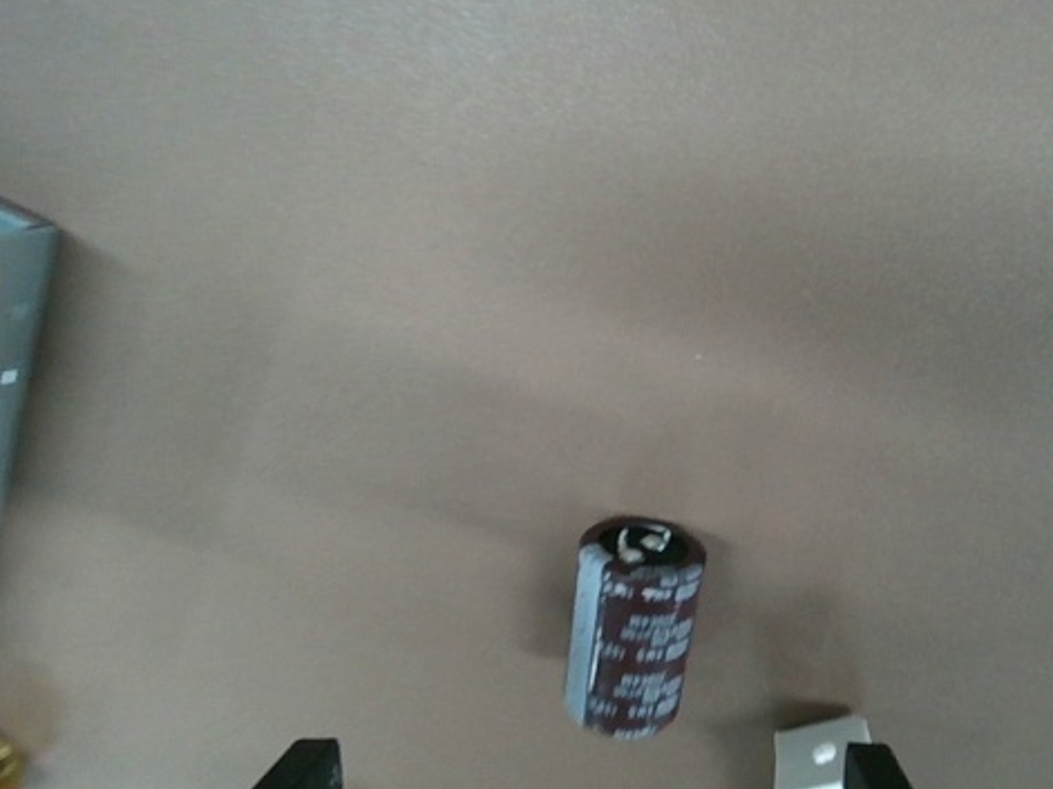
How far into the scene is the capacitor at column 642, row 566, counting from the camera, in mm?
Its depth is about 198 mm.

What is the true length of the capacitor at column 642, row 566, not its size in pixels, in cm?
5.3 cm.

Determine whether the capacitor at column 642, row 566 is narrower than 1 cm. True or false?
False.

